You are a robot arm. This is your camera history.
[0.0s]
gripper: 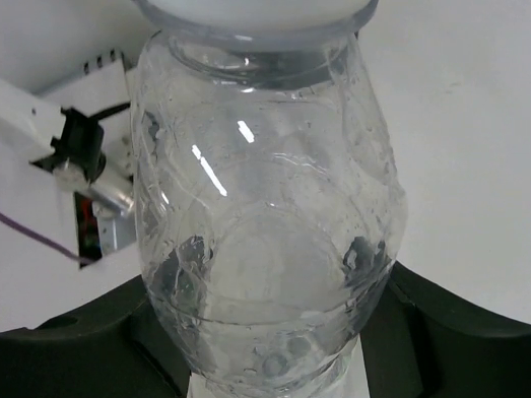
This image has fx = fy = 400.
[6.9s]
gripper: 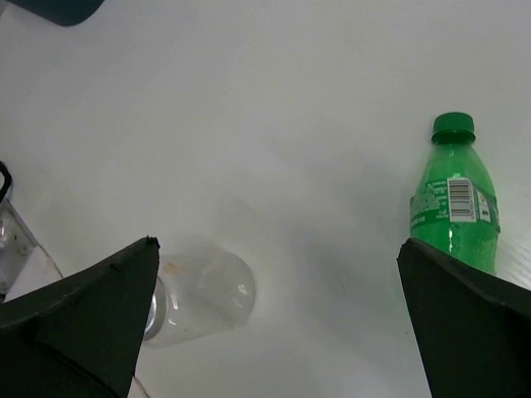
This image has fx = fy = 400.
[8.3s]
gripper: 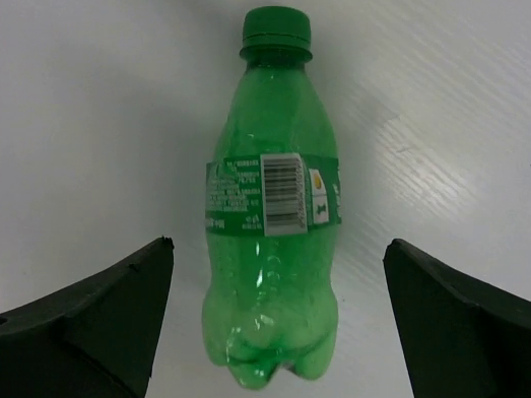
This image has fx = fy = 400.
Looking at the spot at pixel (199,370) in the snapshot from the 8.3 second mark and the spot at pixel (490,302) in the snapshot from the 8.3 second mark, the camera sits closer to the spot at pixel (490,302) in the snapshot from the 8.3 second mark.
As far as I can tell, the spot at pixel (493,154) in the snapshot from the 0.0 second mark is 0.49 m from the camera.
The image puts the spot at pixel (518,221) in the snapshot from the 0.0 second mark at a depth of 0.45 m.
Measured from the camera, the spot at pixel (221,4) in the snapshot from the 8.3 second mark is 0.19 m away.
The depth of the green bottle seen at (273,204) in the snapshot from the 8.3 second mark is 0.15 m.
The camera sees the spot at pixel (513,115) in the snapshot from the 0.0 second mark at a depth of 0.50 m.
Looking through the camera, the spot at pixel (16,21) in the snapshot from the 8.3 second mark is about 0.20 m away.
